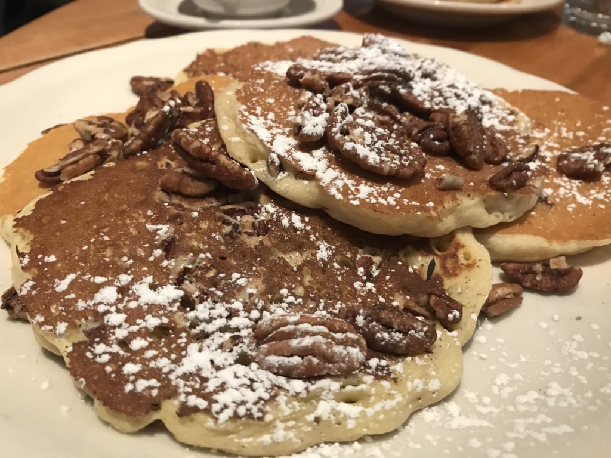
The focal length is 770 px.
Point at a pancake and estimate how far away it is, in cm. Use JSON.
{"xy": [352, 182], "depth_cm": 25.5}
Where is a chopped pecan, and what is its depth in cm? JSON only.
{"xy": [308, 346], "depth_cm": 22.1}
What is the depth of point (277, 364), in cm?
22.1
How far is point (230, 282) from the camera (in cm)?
24.0
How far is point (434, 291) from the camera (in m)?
0.247
